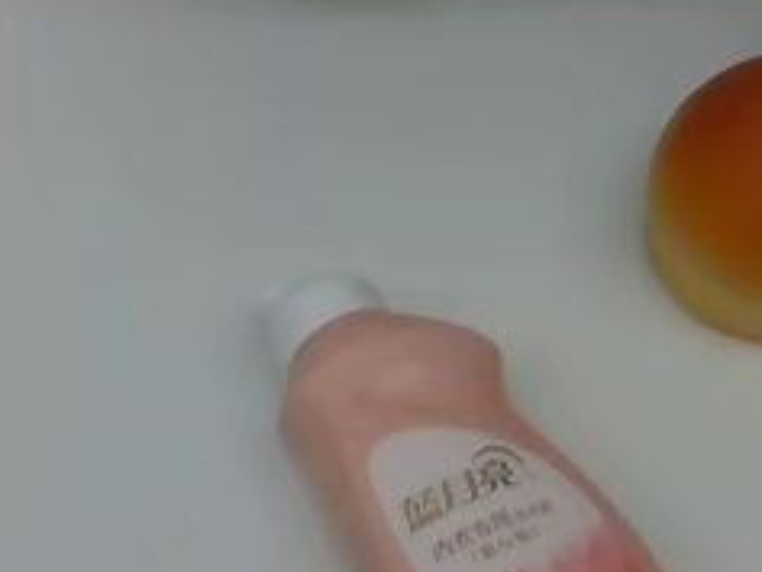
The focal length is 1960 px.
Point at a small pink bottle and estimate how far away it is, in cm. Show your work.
Location: (469, 563)
Opposite edges: (345, 548), (543, 438)
Apparent span = √((543 - 345)² + (548 - 438)²) = 227 px
Physical span ≈ 5.0 cm
Depth = focal length × physical span / apparent span = 1960 × 5.0 / 227 = 43.2 cm
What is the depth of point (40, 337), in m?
0.477
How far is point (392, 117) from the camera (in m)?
0.521
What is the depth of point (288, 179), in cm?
50.8
